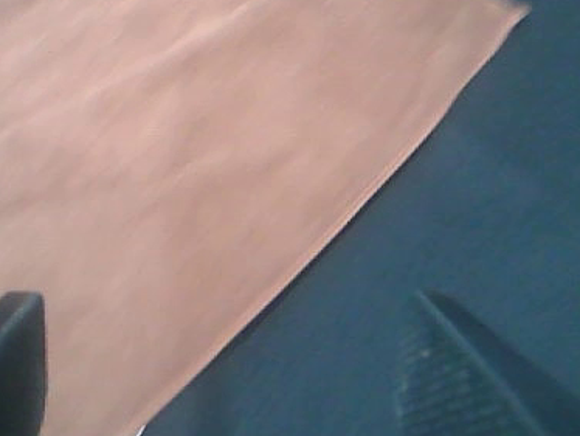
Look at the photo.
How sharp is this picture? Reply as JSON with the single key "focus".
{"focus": "soft and somewhat blurry"}

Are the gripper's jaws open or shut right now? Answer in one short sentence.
The gripper is open, with its two fingers well apart.

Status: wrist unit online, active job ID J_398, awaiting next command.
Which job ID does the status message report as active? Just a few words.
Job ID J_398

The towel at 115,96 is how far from pixel 124,405, in centimetres? No need to be exact. Answer in a sentence.
Between pixel 124,405 and the towel at 115,96, the distance is 14 cm.

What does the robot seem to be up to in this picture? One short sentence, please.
It may be getting ready to handle or fold a piece of cloth, though the photo alone doesn't make the task certain.

How far apart, point to point, are pixel 414,160 and pixel 552,315, in centimetres? No need to be exact. Answer in a sentence.
In the real scene, pixel 414,160 and pixel 552,315 are separated by 9 cm, point to point.

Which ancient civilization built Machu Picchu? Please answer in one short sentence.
Machu Picchu was built by the Inca in the 15th century.

